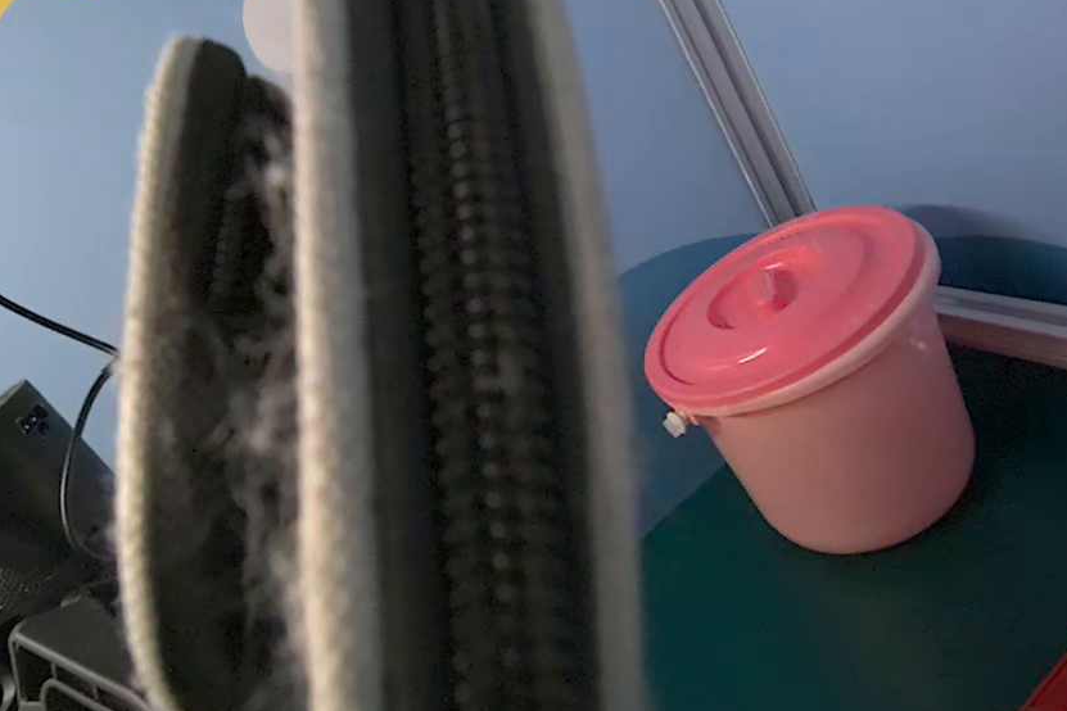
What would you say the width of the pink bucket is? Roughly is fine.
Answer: 0.19 m.
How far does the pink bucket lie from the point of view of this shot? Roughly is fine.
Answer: 0.58 m.
